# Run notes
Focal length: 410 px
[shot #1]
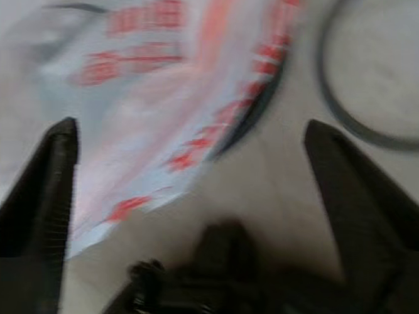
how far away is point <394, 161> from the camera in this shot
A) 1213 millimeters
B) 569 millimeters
B) 569 millimeters
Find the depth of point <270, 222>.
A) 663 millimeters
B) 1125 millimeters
A) 663 millimeters
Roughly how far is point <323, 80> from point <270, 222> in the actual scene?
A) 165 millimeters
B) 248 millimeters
B) 248 millimeters
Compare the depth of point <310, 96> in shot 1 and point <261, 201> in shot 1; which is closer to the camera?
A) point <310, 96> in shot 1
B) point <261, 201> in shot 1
A) point <310, 96> in shot 1
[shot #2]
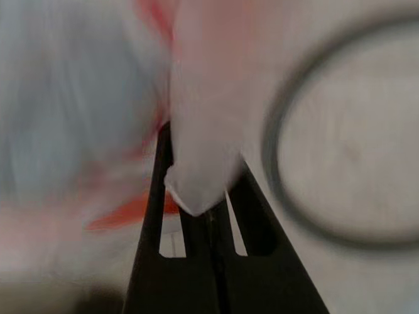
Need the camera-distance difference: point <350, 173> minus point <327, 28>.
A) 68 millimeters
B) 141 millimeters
A) 68 millimeters
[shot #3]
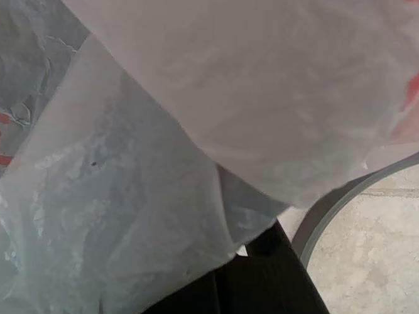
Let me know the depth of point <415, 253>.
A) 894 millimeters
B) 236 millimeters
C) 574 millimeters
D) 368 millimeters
D) 368 millimeters
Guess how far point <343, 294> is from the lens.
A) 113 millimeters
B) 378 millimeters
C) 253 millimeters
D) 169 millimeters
B) 378 millimeters
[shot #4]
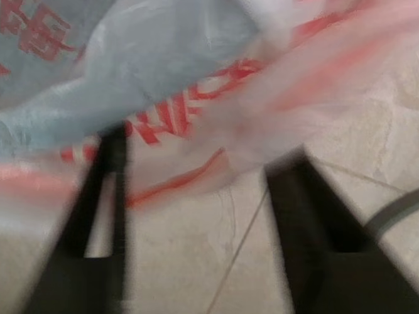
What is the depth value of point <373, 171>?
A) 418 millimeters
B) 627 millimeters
A) 418 millimeters
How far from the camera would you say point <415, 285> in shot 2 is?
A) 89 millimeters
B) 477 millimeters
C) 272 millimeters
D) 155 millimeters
B) 477 millimeters
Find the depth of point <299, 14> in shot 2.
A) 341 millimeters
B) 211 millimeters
A) 341 millimeters
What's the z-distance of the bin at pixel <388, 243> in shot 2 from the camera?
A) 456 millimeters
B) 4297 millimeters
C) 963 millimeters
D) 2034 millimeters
A) 456 millimeters
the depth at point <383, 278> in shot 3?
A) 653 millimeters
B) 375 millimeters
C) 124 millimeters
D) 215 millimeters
B) 375 millimeters
